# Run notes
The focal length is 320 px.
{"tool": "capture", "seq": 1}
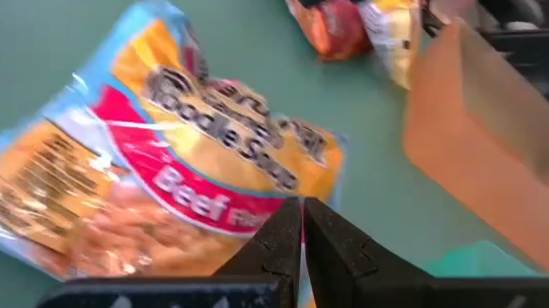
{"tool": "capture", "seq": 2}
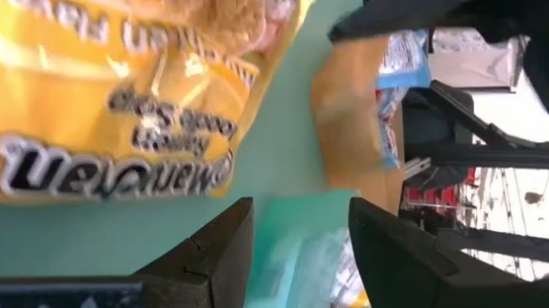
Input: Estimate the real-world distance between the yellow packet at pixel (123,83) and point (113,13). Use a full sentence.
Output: The distance of the yellow packet at pixel (123,83) from point (113,13) is about 1.9 centimetres.
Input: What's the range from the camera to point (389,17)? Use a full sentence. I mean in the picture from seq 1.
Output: Seen from the camera, point (389,17) lies at a depth of 27.9 centimetres.
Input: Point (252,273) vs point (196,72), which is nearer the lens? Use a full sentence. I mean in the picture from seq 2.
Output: In the comparison between point (252,273) and point (196,72), the closer to the camera is point (196,72).
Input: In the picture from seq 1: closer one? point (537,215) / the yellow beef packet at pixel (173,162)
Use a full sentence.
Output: Measured from the camera, the closer of point (537,215) and the yellow beef packet at pixel (173,162) is the yellow beef packet at pixel (173,162).
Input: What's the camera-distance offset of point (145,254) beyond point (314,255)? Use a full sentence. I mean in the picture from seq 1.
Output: Along the optical axis, point (145,254) lies beyond point (314,255) by 2.8 centimetres.
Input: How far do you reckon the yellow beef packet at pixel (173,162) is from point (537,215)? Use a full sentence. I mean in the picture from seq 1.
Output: Taking depth into account, the yellow beef packet at pixel (173,162) and point (537,215) are 31.5 centimetres apart.
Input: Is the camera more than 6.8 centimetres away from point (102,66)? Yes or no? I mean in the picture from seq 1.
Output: Yes.
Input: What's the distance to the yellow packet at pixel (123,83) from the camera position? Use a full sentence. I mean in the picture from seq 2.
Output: Seen from the camera, the yellow packet at pixel (123,83) lies at a depth of 9.0 centimetres.
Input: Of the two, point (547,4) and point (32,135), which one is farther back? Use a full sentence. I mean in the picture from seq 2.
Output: Out of point (547,4) and point (32,135), the one further from the camera is point (547,4).
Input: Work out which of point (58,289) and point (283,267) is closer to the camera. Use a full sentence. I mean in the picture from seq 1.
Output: The nearer to the camera, of point (58,289) and point (283,267), is point (58,289).
